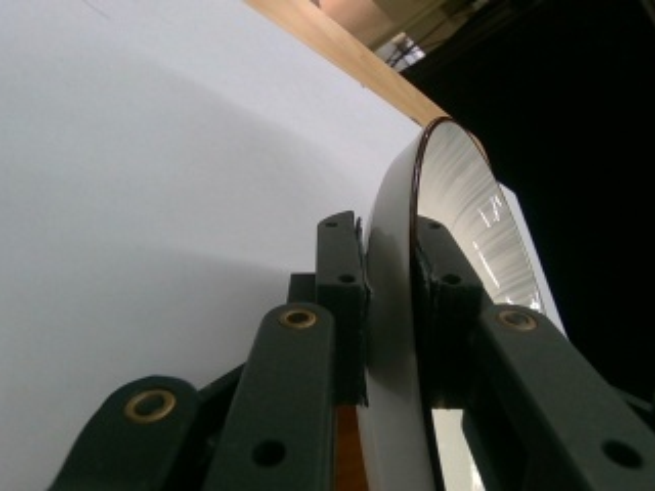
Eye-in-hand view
### How far away from the viewer does pixel [234, 320] sit in inches?
7.0 inches.

### How far away from the viewer does pixel [107, 119] sit in inches?
6.5 inches.

### How far away from the viewer does pixel [41, 322] sit in inches?
5.0 inches.

### How far away from the viewer does pixel [549, 197] sit in inches?
49.8 inches.

### How far away from the viewer does pixel [58, 260] sit in inches?
5.3 inches.

### How far away from the viewer does pixel [89, 203] sit in inches?
5.9 inches.

